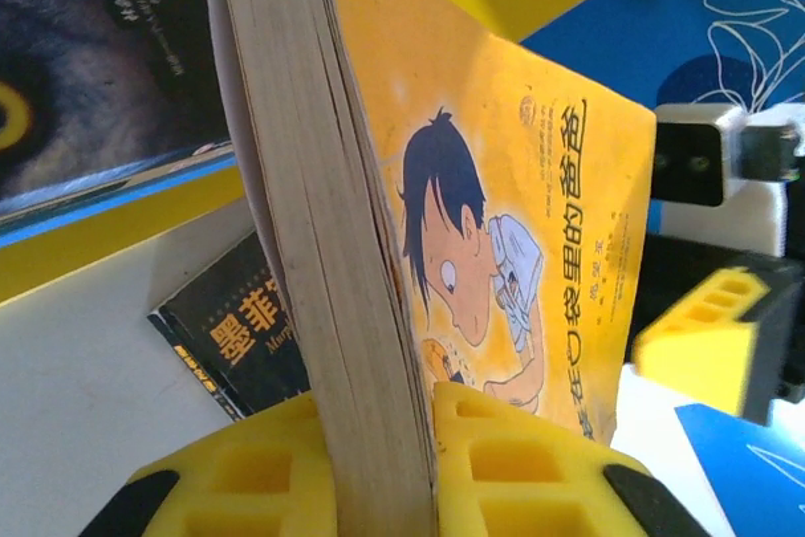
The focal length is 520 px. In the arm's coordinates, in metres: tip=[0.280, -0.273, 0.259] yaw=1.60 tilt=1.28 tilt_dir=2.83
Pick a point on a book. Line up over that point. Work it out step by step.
Book: at (447, 186)
Spot straight below the gripper: (169, 479)
Gap right in the image ≈ 0.008 m
Gap up in the image ≈ 0.052 m
Image right, in the arm's axes = (cos(yaw), sin(yaw)) = (cos(1.60), sin(1.60)) = (-0.029, 1.000)
Image up, in the arm's axes = (-sin(yaw), cos(yaw)) = (-1.000, -0.029)
Move = gap right × image right + gap up × image up = 0.008 × (-0.029, 1.000) + 0.052 × (-1.000, -0.029) = (-0.052, 0.006) m
Target = tip + move = (0.280, -0.273) + (-0.052, 0.006) = (0.228, -0.267) m
Distance to move = √((-0.052)² + 0.006²) = 0.052 m
Lined up already (within 0.02 m)? 0.052 ≥ 0.02, so no
